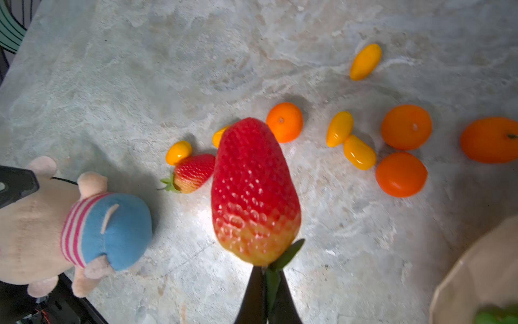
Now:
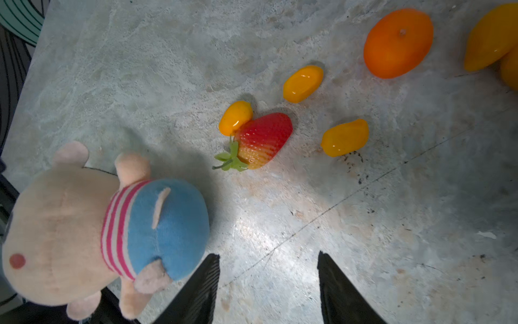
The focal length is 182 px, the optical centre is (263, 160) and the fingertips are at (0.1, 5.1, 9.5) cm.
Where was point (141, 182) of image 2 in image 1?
[97, 196]
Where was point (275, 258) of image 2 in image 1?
[200, 258]
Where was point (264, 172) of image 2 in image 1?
[197, 194]
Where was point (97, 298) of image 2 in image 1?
[54, 281]
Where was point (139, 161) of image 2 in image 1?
[97, 180]
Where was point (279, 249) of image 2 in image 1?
[203, 252]
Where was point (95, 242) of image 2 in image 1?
[56, 239]
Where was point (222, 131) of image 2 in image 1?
[167, 161]
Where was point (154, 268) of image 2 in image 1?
[100, 261]
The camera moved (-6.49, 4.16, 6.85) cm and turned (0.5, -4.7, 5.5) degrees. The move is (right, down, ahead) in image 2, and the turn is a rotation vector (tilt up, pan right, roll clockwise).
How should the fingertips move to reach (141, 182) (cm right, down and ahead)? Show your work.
In image 1: (97, 196)
Lens distortion: small
Corrected for the turn = (97, 196) rotated by (-0.5, 4.7, -5.5) degrees = (126, 209)
Disparity in y = 209 - 182 = 27 px
Pixels from centre = 209 - 160 = 49 px
Depth = (focal length * move down - pixels from centre * move ahead) / disparity = (182 * 4.16 - 49 * 6.85) / 27 = (757.12 - 335.65) / 27 = 421.47 / 27 = 15.6 cm
Right of the camera = (x - centre x) * depth / focal length = (141 - 263) * 15.6 / 182 = -10.5 cm
Down from the camera = (y - centre y) * depth / focal length = (182 - 160) * 15.6 / 182 = 1.9 cm
Offset = (right, down, depth) - fingertips = (-10.5, 1.9, 15.6) - (0.1, 5.1, 9.5) = (-10.6, -3.2, 6.1) cm
Is that point where the fingertips would close? no
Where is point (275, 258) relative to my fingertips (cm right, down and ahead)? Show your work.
In image 1: (200, 258)
Lens distortion: small
Corrected for the turn = (200, 258) rotated by (-0.5, 4.7, -5.5) degrees = (225, 263)
Disparity in x = 225 - 275 = -50 px
Pixels from centre = 225 - 263 = -38 px
Depth = (focal length * move right - pixels from centre * move ahead) / disparity = (182 * (-6.49) - (-38) * 6.85) / (-50) = (-1181.18 - (-260.3)) / (-50) = -920.88 / (-50) = 18.4 cm
Right of the camera ~ 1.3 cm
Down from the camera ~ 9.2 cm
Offset = (right, down, depth) - fingertips = (1.3, 9.2, 18.4) - (0.1, 5.1, 9.5) = (1.2, 4.1, 8.9) cm
Is that point where the fingertips would close? no
